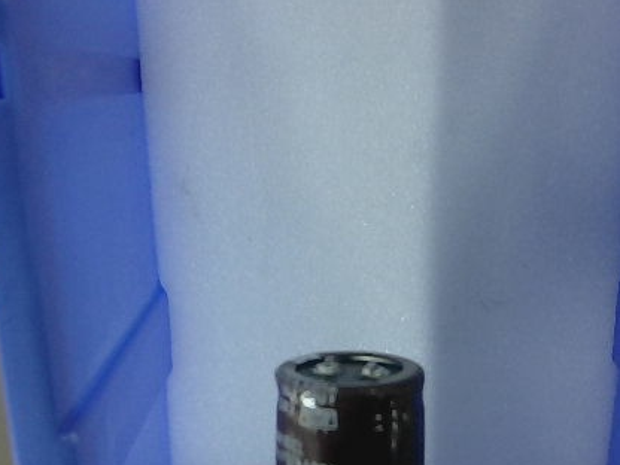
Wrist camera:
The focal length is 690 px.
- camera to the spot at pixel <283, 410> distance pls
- 14.0 centimetres.
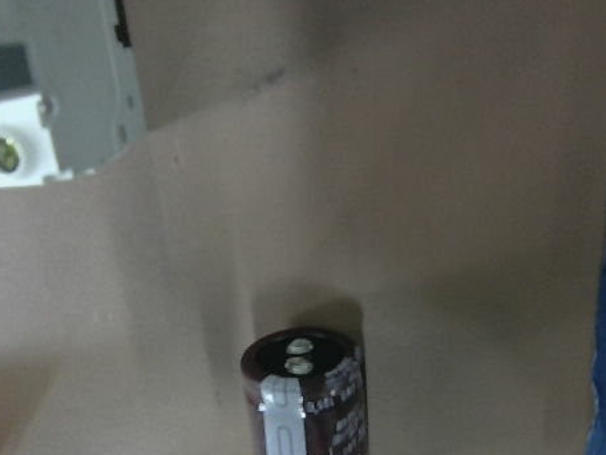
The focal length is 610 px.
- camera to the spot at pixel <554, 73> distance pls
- 13.8 centimetres.
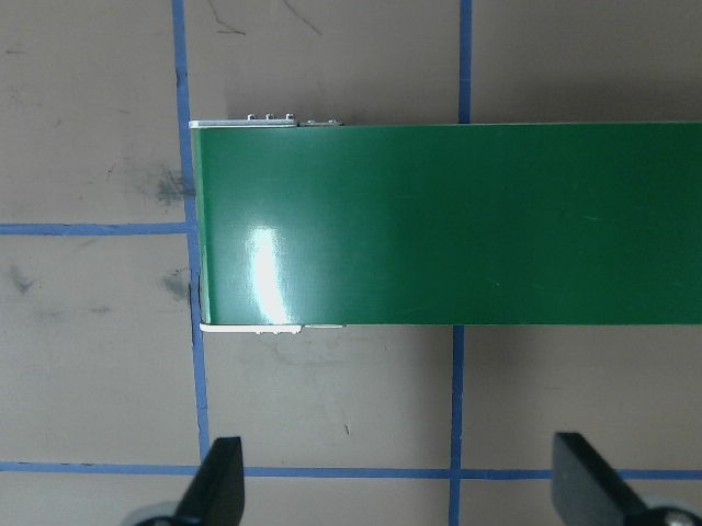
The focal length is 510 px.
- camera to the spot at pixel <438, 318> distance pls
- 39.1 centimetres.
